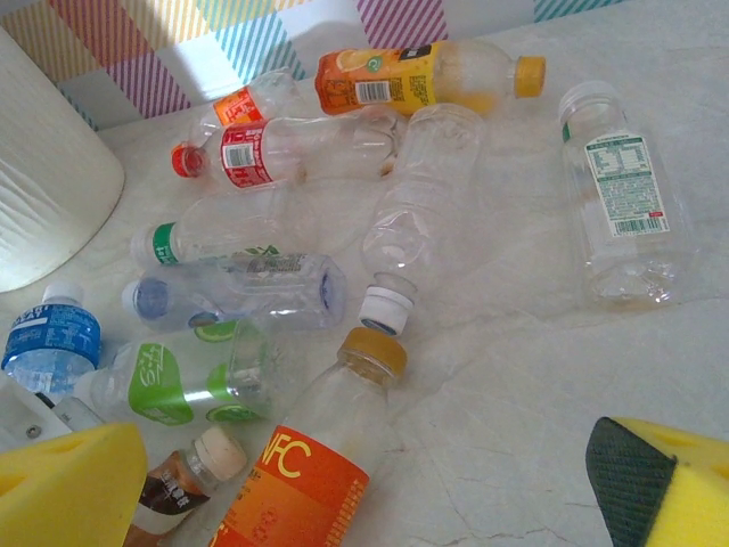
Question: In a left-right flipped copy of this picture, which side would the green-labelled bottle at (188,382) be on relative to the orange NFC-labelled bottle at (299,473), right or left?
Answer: right

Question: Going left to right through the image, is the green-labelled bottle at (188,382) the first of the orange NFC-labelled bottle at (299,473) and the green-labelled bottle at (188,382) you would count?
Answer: yes

